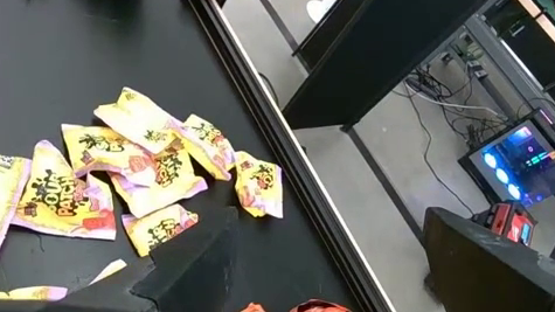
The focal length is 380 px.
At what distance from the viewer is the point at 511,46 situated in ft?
8.168

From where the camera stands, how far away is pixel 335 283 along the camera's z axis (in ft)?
1.379

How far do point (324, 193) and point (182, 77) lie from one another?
22.4 centimetres

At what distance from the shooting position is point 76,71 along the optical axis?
1.293ft

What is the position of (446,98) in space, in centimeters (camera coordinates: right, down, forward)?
(128.1, -43.2, 279.6)

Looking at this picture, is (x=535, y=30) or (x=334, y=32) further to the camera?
(x=535, y=30)

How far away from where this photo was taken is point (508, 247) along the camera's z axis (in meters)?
0.075

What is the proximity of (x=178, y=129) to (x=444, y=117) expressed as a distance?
104.64 inches

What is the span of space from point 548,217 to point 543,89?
3.191 ft

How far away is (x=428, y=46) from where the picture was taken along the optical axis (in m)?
1.566

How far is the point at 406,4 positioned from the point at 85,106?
3.817ft

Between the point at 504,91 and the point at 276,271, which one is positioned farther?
the point at 504,91

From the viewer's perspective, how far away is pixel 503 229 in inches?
61.03

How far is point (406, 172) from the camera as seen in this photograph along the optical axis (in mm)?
2085

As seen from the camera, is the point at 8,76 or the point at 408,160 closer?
the point at 8,76

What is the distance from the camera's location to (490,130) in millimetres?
2623

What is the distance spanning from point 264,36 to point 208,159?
1790mm

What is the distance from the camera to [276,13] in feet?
7.368

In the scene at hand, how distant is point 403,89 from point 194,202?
8.100 feet

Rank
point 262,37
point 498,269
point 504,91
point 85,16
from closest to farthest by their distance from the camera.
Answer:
1. point 498,269
2. point 85,16
3. point 262,37
4. point 504,91

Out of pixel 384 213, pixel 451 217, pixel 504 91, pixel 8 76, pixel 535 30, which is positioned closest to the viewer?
pixel 451 217

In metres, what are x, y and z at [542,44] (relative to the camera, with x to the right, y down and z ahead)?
(1.692, -0.708, 2.318)

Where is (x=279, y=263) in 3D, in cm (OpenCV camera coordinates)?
(0.3, 11.3, 39.8)
